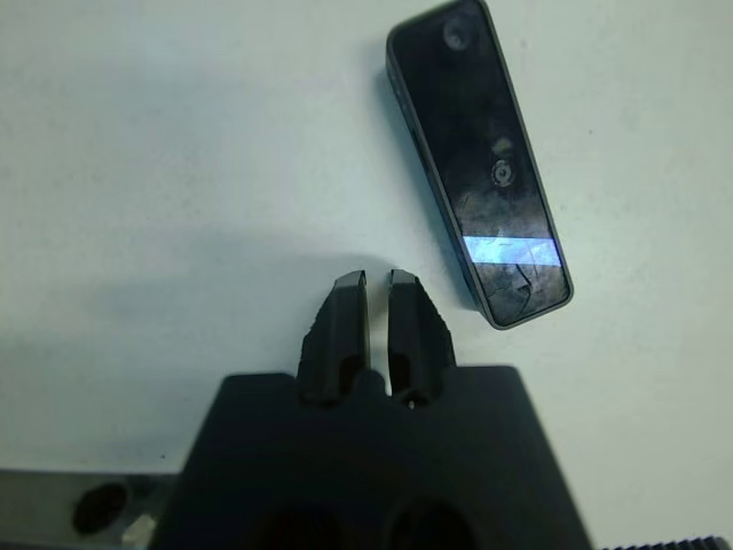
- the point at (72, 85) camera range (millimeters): 100
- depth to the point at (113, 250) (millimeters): 112
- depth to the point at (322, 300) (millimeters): 119
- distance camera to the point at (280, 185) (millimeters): 109
